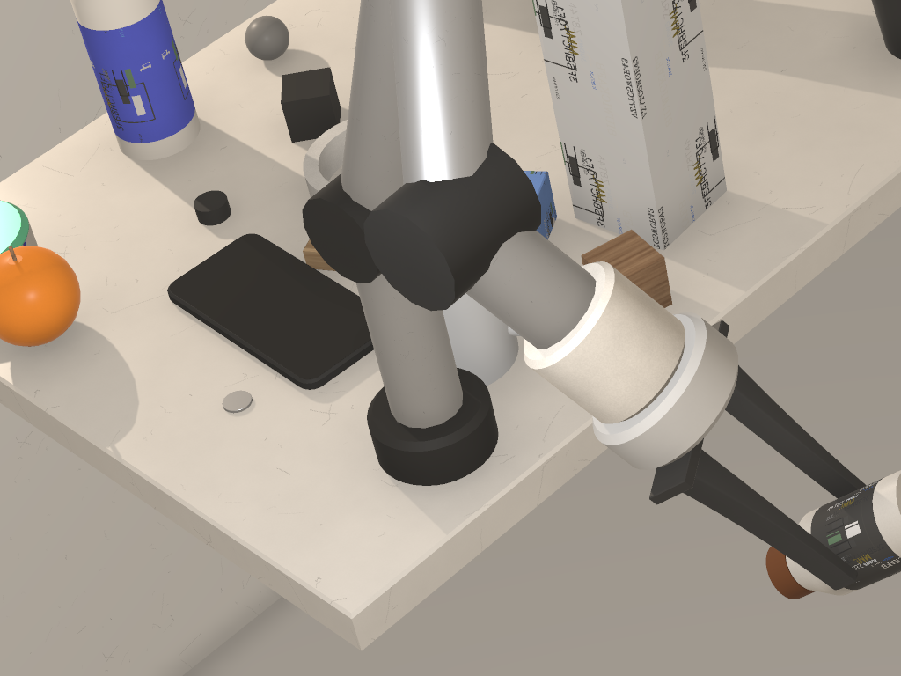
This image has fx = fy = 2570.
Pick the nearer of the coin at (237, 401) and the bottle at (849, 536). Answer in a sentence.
When the coin at (237, 401) and the bottle at (849, 536) are compared by distance to the camera, the closer is the bottle.
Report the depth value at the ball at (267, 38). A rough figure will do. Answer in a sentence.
In this image, the depth of the ball at (267, 38) is roughly 183 centimetres.
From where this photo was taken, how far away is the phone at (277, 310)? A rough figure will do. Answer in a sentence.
Seen from the camera, the phone at (277, 310) lies at a depth of 161 centimetres.
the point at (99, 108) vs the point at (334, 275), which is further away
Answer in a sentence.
Ranking the point at (99, 108) and the point at (334, 275) by depth, the farther comes out as the point at (99, 108).
